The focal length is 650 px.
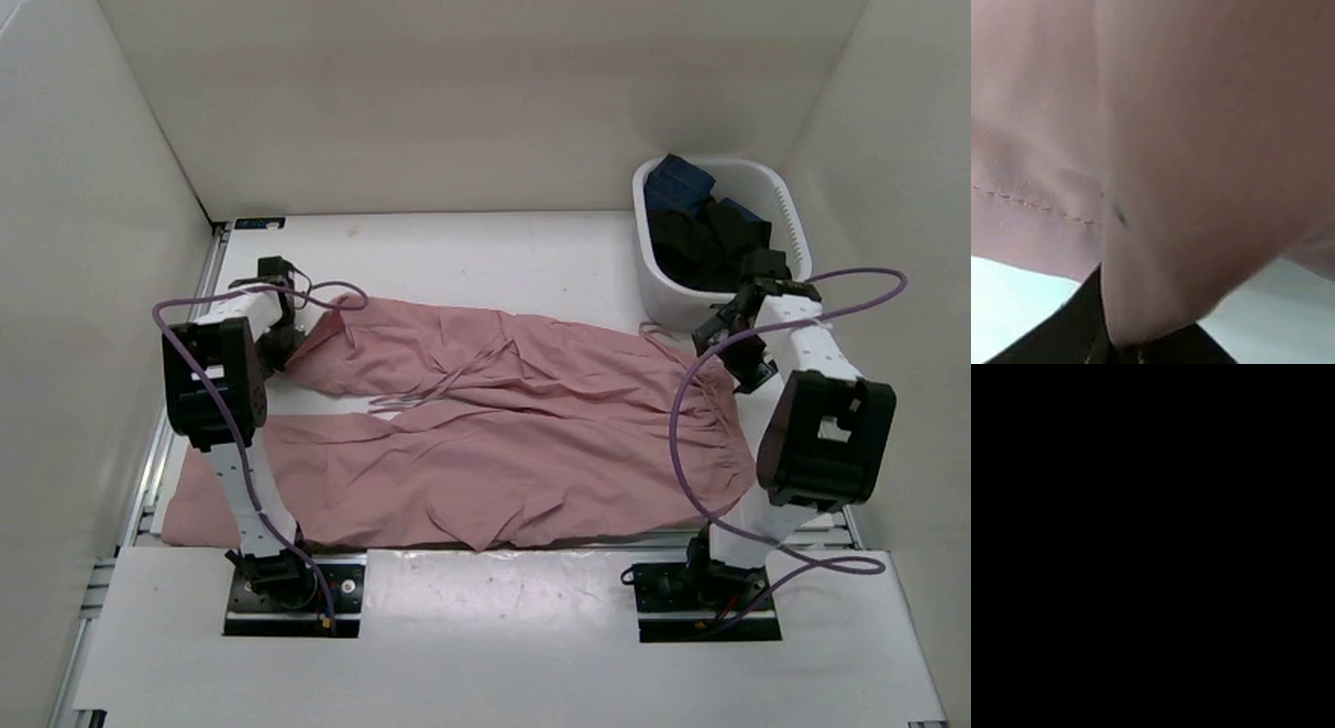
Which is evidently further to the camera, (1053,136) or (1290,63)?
(1053,136)

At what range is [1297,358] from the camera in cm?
16.0

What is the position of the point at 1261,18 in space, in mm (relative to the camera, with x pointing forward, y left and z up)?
(90, -15, 23)

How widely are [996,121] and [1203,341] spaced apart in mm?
64

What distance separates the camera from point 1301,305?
14.2cm

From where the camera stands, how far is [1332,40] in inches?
3.53

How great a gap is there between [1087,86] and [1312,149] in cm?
4.0

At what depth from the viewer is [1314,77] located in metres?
0.095

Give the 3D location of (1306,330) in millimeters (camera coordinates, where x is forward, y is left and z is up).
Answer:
(149, -36, -34)

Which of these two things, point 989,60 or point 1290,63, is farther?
point 989,60

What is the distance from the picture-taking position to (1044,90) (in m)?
0.119

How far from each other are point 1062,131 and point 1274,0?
0.053 metres

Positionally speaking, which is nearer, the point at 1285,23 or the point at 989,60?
the point at 1285,23

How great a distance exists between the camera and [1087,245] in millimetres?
151

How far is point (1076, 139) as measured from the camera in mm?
126

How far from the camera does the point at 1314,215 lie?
117 mm

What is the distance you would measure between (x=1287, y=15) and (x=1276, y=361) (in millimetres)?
104

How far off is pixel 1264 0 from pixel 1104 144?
45 mm

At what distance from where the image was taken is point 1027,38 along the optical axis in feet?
0.366

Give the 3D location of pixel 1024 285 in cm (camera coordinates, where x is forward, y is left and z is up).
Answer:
(18.4, 3.6, -2.9)

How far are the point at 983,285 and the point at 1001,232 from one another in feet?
0.147
